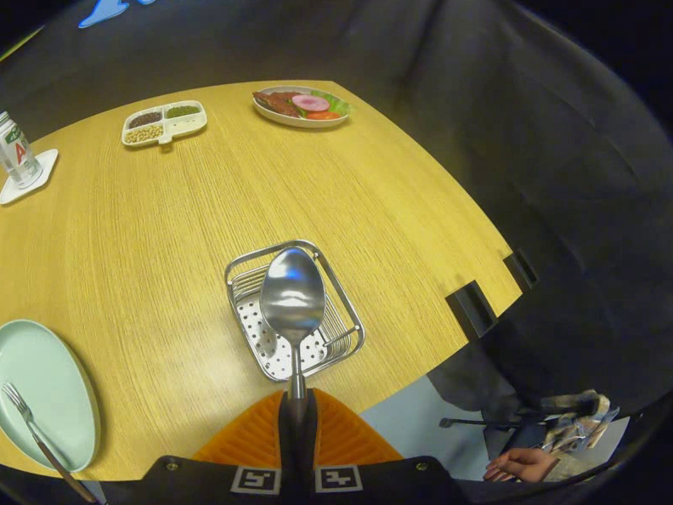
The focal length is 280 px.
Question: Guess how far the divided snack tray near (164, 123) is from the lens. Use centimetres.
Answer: 38.4 centimeters.

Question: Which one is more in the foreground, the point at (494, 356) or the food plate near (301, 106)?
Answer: The food plate near (301, 106).

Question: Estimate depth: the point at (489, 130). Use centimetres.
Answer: 53.8 centimeters.

